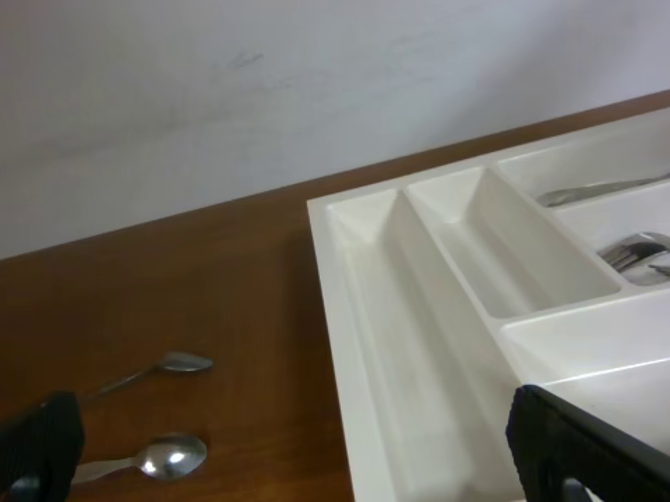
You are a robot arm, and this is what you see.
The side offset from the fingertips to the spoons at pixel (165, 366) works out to 107 millimeters left.
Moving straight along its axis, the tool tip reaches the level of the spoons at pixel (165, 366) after 217 millimeters.
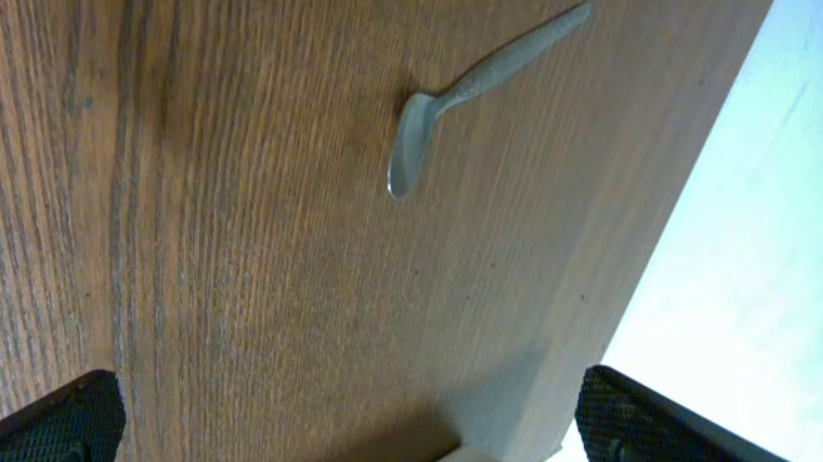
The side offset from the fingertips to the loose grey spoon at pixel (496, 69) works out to 56 millimeters right.
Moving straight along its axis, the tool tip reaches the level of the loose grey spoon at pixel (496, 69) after 122 millimeters.
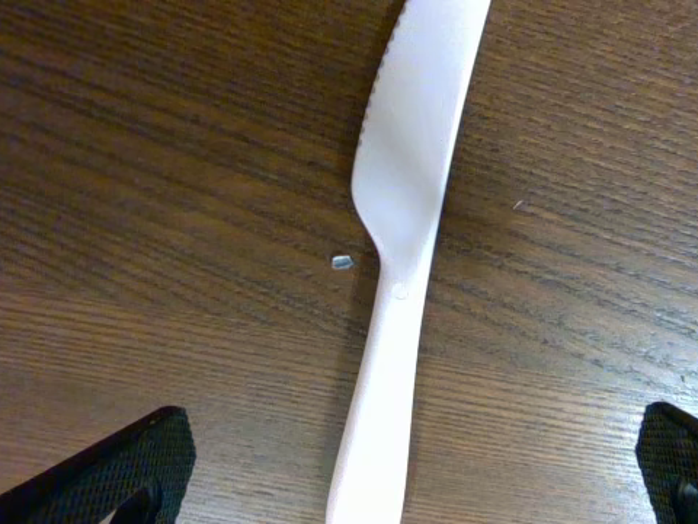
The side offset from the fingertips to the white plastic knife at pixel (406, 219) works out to 2 millimeters left.
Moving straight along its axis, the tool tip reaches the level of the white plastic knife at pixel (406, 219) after 38 millimeters.
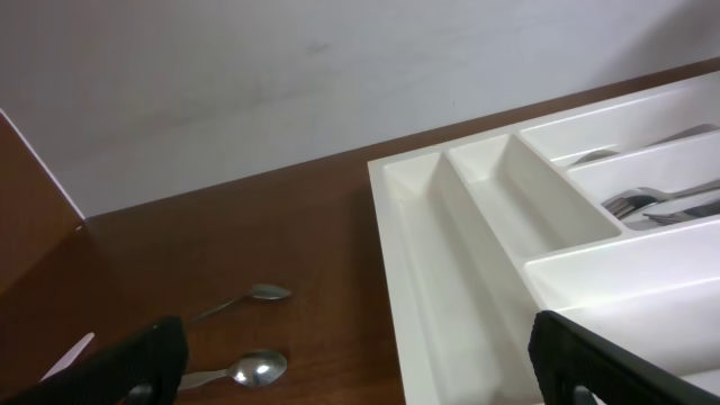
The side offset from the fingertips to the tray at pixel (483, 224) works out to 104 millimeters right.
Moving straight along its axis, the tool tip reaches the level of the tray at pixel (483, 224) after 202 millimeters.
